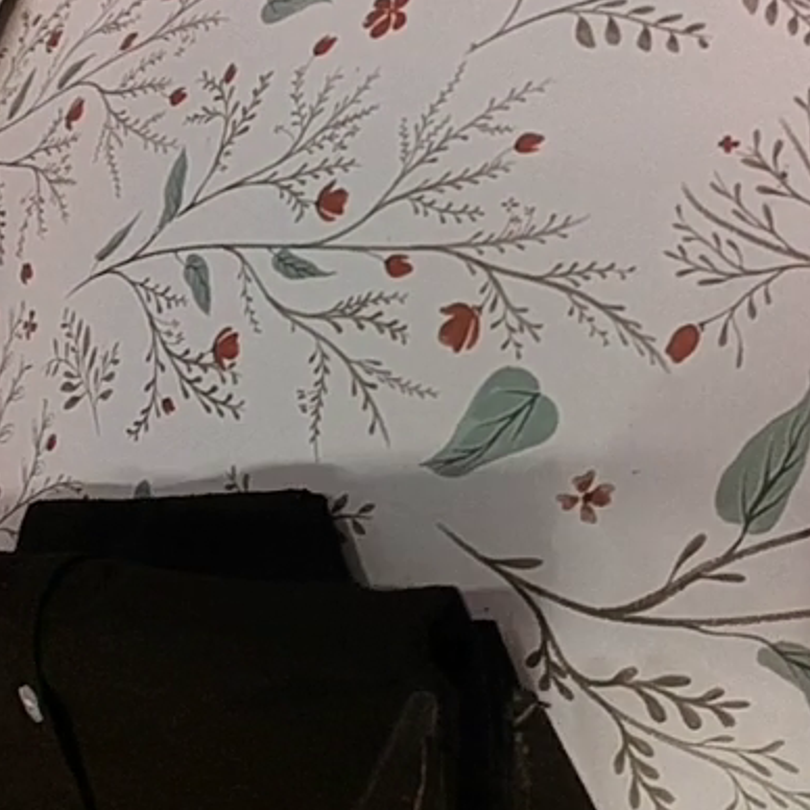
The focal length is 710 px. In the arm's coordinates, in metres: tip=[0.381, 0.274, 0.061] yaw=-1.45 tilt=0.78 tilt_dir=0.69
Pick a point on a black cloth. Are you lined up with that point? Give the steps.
Black cloth: at (232, 702)
Spot straight below the gripper: (591, 643)
Gap right in the picture ≈ -0.074 m
Gap up in the picture ≈ -0.016 m
Picture right, in the arm's axes = (cos(yaw), sin(yaw)) = (cos(-1.45), sin(-1.45)) = (0.121, -0.993)
Picture up, in the arm's axes = (-sin(yaw), cos(yaw)) = (0.993, 0.121)
Move = gap right * picture right + gap up * picture up = -0.074 * (0.121, -0.993) + (-0.016) * (0.993, 0.121) = (-0.025, 0.072) m
Goal = tip + move = (0.381, 0.274) + (-0.025, 0.072) = (0.356, 0.346) m
Distance to move = sqrt((-0.025)^2 + 0.072^2) = 0.076 m
Lined up (within 0.02 m)? 0.076 >= 0.02, so no
